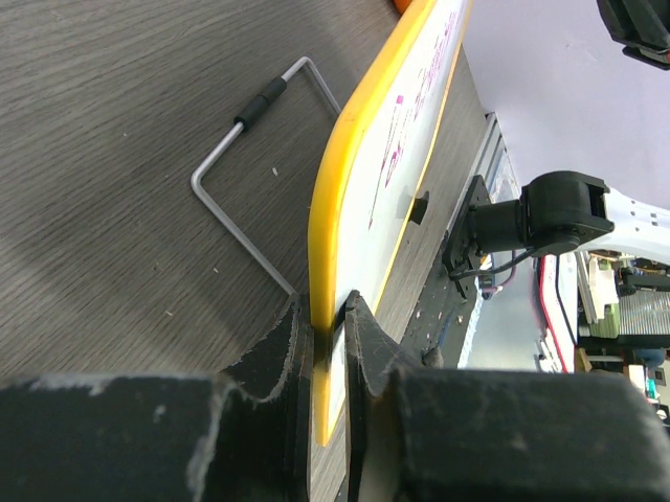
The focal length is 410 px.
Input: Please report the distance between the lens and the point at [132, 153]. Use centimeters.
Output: 19.0 cm.
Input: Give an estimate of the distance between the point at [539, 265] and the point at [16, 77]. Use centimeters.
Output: 88.6 cm.
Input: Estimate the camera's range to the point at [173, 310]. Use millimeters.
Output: 197 mm.
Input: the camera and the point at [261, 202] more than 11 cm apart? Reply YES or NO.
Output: YES.
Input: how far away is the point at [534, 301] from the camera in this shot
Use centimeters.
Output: 79.1 cm.
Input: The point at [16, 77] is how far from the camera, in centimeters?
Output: 15.7 cm.
